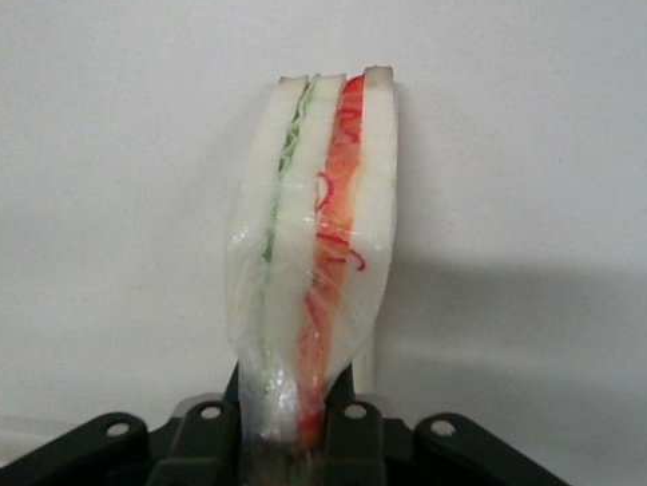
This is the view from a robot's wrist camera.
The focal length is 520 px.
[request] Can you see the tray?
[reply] no
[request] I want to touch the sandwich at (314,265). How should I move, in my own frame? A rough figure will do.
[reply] 1 centimeter right; 4 centimeters up; 2 centimeters back
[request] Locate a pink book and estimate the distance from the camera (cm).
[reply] pink book not visible
